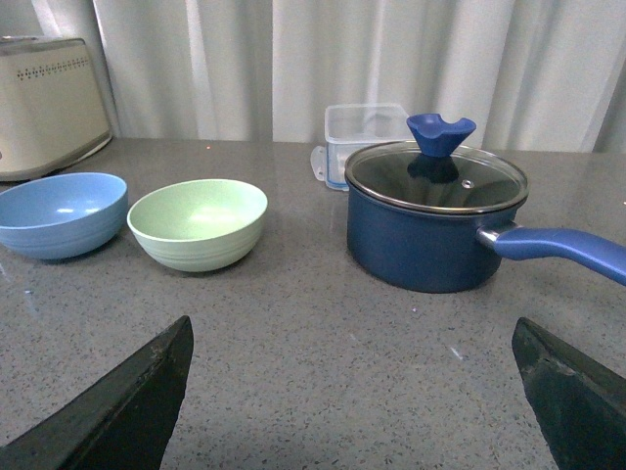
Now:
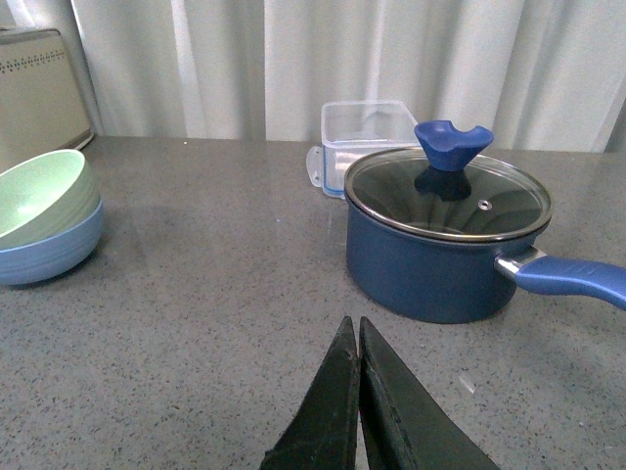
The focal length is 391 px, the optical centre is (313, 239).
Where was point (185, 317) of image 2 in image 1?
[202, 287]
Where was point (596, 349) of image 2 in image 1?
[569, 313]
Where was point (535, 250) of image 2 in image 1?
[514, 224]
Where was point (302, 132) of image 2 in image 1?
[307, 134]
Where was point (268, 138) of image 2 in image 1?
[275, 139]
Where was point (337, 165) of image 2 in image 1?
[339, 160]
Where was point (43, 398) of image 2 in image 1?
[81, 348]
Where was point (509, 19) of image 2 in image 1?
[498, 28]
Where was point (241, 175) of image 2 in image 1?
[250, 172]
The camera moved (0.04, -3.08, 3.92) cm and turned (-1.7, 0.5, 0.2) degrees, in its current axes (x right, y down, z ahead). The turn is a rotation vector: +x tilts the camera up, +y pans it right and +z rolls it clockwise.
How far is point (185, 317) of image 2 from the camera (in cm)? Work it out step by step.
Same point in image 1: (202, 287)
Lens distortion: small
With the camera's turn undone = (202, 287) rotated by (1.7, -0.5, -0.2) degrees = (199, 276)
Shift in y = 276 − 317 = -41 px
Pixels from centre = 276 − 239 = 37 px
Depth = (focal length × move down − pixels from centre × move ahead) ÷ shift = (391 × (-3.08) − 37 × 3.92) ÷ (-41) = (-1204.28 − 145.04) ÷ (-41) = -1349.32 ÷ (-41) = 32.9 cm
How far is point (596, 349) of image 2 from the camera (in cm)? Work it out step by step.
Same point in image 1: (569, 313)
Lens distortion: small
With the camera's turn undone = (569, 313) rotated by (1.7, -0.5, -0.2) degrees = (563, 300)
Shift in y = 300 − 349 = -49 px
Pixels from centre = 300 − 239 = 61 px
Depth = (focal length × move down − pixels from centre × move ahead) ÷ shift = (391 × (-3.08) − 61 × 3.92) ÷ (-49) = (-1204.28 − 239.12) ÷ (-49) = -1443.4 ÷ (-49) = 29.5 cm
